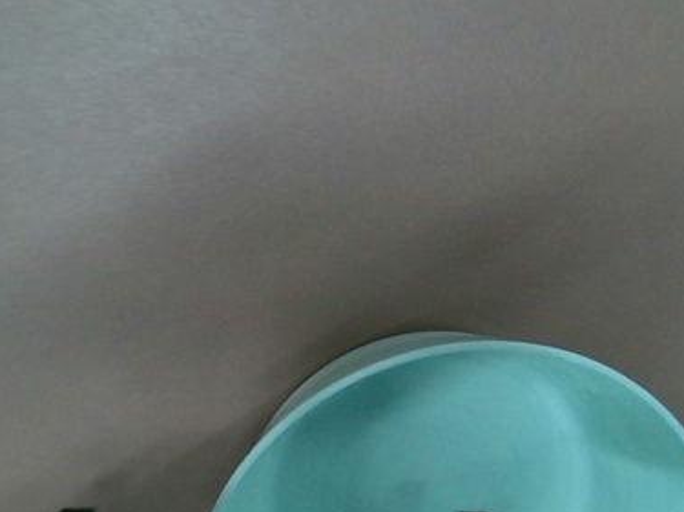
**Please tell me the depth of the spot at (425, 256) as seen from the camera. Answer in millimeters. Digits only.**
179

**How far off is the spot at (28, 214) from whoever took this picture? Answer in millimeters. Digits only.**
167

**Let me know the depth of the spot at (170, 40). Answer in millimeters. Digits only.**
162

